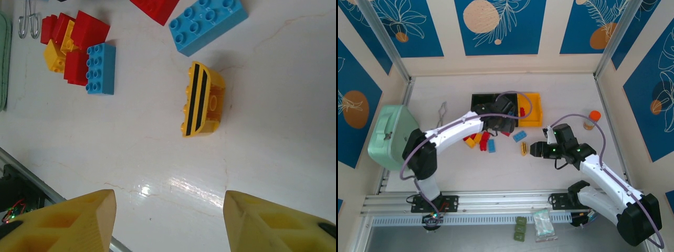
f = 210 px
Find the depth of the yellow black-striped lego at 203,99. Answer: 16.2 cm.
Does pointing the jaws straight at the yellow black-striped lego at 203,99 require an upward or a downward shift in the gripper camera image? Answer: Up.
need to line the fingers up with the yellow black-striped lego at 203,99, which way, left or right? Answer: Right.
